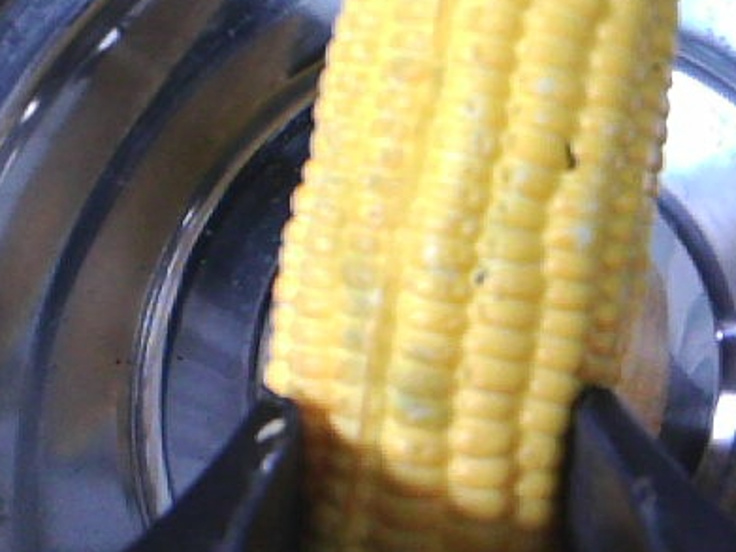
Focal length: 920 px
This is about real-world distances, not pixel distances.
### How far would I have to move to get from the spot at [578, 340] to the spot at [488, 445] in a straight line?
0.015 metres

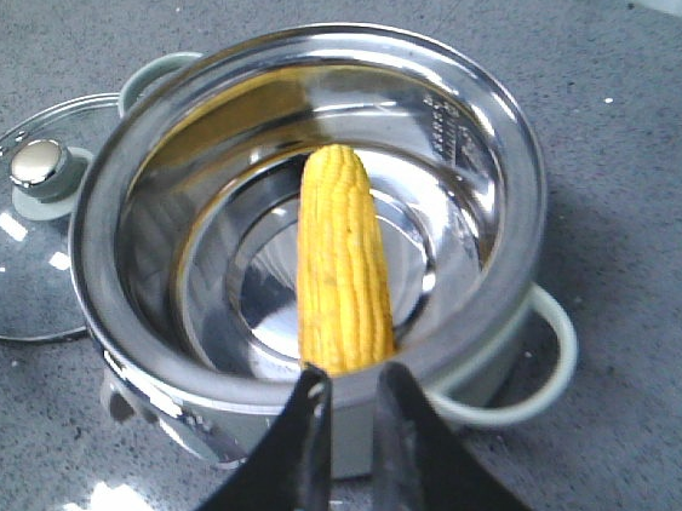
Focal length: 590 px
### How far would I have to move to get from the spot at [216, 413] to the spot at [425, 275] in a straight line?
0.153 metres

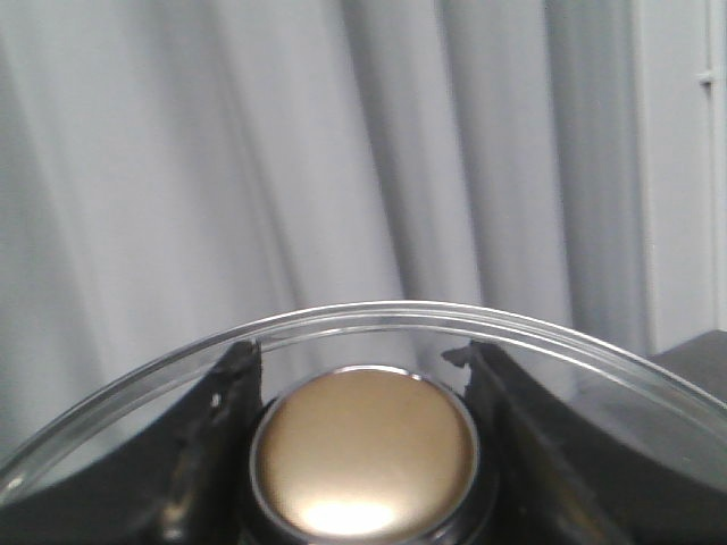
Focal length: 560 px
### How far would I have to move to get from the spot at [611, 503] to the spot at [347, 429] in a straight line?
0.039 metres

